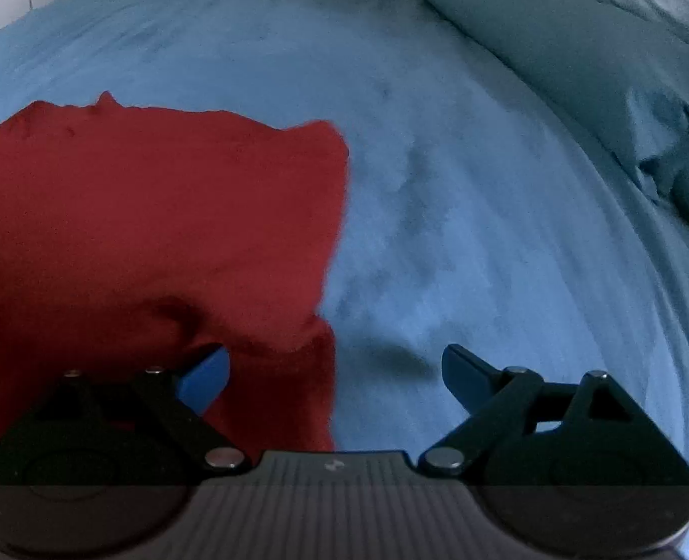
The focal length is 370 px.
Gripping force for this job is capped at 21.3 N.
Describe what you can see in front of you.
A red cloth lies on the left over a wide spread of blue fabric. More blue-grey fabric is raised or bunched up at the upper right. My dark gripper is at the bottom of the view, with a finger on each side.
what is distance between the point at column 604, row 77 and the spot at pixel column 622, row 376
(in m) Round it. Format: JSON
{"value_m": 0.34}
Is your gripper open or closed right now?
My gripper is open, with its two fingers spread well apart.
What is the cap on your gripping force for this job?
21.3 N
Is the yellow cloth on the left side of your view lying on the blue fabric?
The cloth on the left is red, not yellow, and it is lying on the blue fabric.
